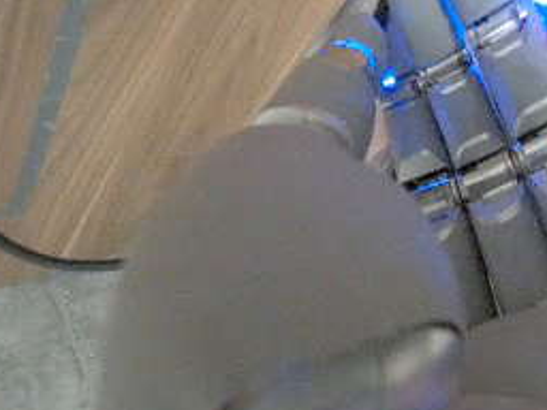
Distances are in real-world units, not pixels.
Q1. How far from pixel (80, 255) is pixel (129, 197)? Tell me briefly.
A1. Somewhere around 160 mm.

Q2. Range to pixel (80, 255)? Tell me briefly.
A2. It's 856 mm away.

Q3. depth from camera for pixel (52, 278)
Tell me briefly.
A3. 875 mm from the camera.

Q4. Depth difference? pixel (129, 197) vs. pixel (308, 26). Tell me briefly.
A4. About 196 mm.

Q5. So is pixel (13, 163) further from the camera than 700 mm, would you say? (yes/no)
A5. no

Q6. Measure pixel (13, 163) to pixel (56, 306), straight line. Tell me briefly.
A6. 346 mm

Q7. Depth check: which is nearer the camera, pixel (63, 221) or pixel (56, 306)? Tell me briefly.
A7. Pixel (63, 221) is nearer.

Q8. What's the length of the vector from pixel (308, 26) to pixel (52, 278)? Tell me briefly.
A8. Approximately 566 mm.

